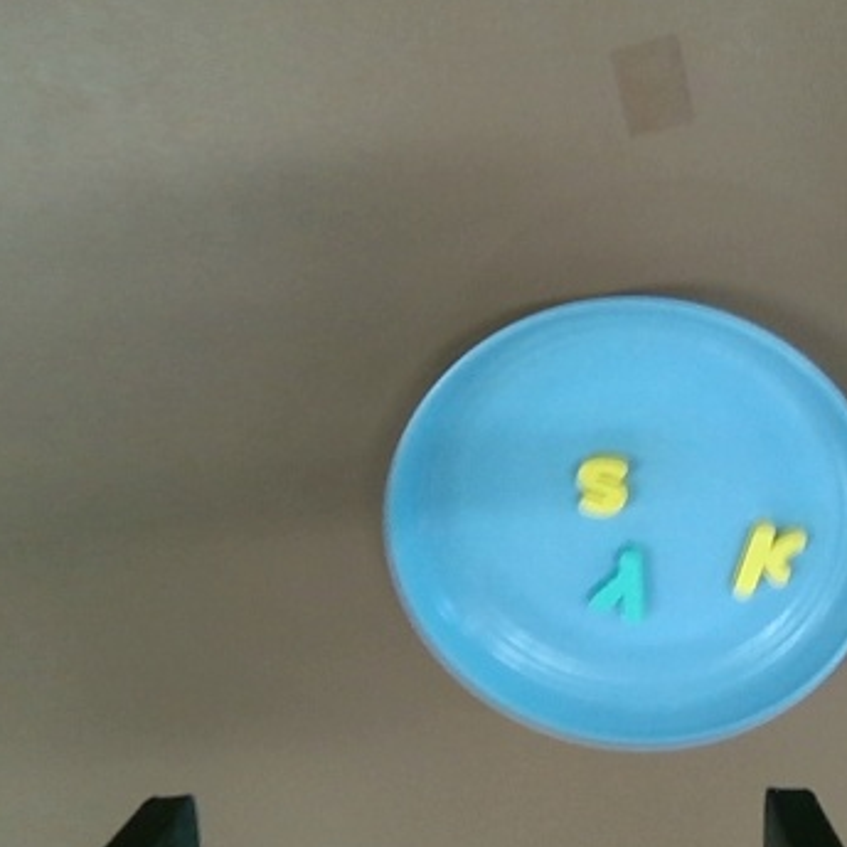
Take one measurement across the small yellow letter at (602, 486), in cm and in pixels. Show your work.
Real size: about 2.6 cm
Opposite edges: (600, 456), (605, 517)
Size in the image = sqrt((605 - 600)^2 + (517 - 456)^2) = 61 px
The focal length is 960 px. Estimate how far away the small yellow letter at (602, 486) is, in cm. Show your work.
Depth = focal length * real size / size in the image = 960 * 2.6 / 61 = 40.9 cm
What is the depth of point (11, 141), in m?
0.368
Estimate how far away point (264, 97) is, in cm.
35.1
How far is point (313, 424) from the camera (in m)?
0.400
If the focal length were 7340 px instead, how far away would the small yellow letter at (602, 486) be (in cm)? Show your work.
Depth = focal length * real size / size in the image = 7340 * 2.6 / 61 = 312.9 cm
